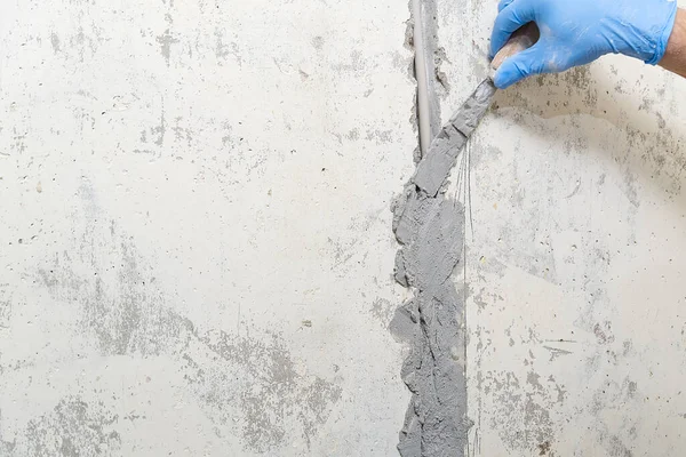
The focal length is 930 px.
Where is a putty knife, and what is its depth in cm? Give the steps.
Location: (465, 120)
Edges: (422, 189), (532, 22)
Apparent size = sqrt((532 - 422)**2 + (189 - 22)**2) = 200 px
True size ~ 18.5 cm
Distance from the camera = focal length * true size / apparent size = 930 * 18.5 / 200 = 86.0 cm
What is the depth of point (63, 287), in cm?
78.4
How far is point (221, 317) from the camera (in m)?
0.814
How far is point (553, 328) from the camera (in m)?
0.897
